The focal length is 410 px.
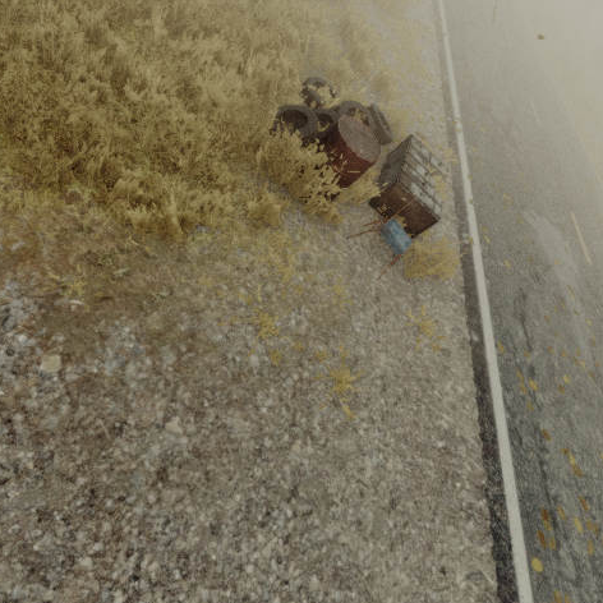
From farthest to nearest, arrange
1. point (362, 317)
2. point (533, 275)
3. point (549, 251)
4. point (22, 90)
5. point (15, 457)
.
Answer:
1. point (549, 251)
2. point (533, 275)
3. point (362, 317)
4. point (22, 90)
5. point (15, 457)

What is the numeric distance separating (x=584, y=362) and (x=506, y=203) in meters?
2.94

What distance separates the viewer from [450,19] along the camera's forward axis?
11105mm

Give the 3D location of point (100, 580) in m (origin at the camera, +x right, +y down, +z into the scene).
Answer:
(-1.12, 1.52, 2.38)

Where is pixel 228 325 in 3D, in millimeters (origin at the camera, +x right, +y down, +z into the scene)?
(-614, 179, 3407)

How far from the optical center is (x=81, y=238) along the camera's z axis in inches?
123

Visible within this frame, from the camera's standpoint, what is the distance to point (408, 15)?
9621 mm

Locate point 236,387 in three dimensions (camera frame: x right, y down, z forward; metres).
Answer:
(-0.50, 0.65, 3.23)

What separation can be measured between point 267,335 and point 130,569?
5.73 feet

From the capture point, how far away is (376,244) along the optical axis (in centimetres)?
502

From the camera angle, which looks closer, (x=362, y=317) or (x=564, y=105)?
(x=362, y=317)

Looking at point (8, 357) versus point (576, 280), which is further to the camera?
point (576, 280)

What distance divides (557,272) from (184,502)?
285 inches

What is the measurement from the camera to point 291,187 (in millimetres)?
4306

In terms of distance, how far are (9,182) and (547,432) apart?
6.04 meters

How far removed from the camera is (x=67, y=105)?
114 inches

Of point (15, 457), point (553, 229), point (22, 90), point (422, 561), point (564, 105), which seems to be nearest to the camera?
point (15, 457)

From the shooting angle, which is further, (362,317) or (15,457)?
(362,317)

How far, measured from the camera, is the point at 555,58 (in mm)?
21023

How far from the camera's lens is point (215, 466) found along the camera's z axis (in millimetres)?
2919

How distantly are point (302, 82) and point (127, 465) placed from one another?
17.1 feet

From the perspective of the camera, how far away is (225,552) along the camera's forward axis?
109 inches

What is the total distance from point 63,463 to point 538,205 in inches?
355
